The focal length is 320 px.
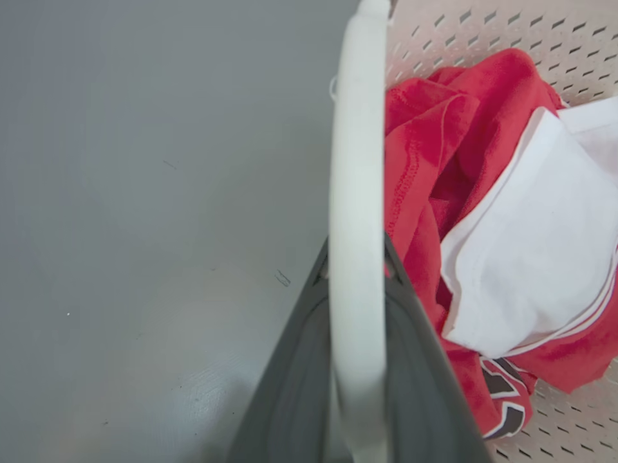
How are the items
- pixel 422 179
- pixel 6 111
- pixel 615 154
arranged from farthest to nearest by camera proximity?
pixel 6 111
pixel 615 154
pixel 422 179

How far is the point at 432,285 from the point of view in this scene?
118mm

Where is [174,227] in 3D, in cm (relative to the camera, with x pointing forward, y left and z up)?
(20.6, 8.3, 0.3)

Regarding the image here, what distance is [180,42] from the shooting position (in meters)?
0.205

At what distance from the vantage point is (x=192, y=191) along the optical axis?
206 mm

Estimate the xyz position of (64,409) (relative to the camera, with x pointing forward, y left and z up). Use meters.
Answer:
(0.203, 0.149, -0.109)

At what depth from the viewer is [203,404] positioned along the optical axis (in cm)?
20.8

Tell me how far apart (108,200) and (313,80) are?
0.150 metres

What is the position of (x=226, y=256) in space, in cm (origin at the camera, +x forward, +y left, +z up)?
(20.8, 5.2, -1.6)

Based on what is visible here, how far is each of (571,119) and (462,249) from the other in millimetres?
110

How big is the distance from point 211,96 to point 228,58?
2.8 centimetres

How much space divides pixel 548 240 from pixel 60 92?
0.285m

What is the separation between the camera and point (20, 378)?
201 mm

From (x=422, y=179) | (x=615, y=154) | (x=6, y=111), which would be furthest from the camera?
(x=6, y=111)

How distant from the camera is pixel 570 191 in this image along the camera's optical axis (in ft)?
0.418

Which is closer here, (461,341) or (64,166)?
(461,341)

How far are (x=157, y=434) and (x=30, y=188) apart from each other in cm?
17.0

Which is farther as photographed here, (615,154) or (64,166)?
(64,166)

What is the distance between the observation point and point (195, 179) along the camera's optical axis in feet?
0.676

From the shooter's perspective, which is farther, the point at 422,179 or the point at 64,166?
the point at 64,166

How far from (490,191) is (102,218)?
21.5 centimetres

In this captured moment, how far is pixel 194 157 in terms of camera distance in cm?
20.6

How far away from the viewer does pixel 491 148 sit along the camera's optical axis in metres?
0.116
